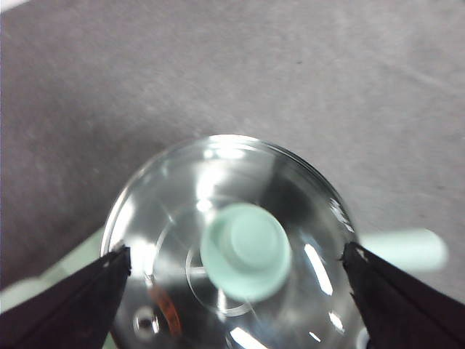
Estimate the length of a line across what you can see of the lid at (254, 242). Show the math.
Physical span ~ 14.9 cm
Opposite edges: (102, 242), (347, 242)
Span in the image = 347 - 102 = 245 px
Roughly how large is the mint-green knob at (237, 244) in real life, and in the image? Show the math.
Physical span ~ 4.9 cm
Opposite edges: (211, 224), (283, 281)
Span in the image = sqrt((283 - 211)**2 + (281 - 224)**2) = 92 px
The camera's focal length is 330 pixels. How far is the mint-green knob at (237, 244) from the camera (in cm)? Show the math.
Depth = focal length * physical span / span in the image = 330 * 4.9 / 92 = 17.6 cm
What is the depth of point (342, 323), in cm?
19.9
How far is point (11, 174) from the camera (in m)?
0.335
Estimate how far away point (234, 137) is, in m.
0.224
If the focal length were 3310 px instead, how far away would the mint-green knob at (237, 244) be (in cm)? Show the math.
Depth = focal length * physical span / span in the image = 3310 * 4.9 / 92 = 176.3 cm
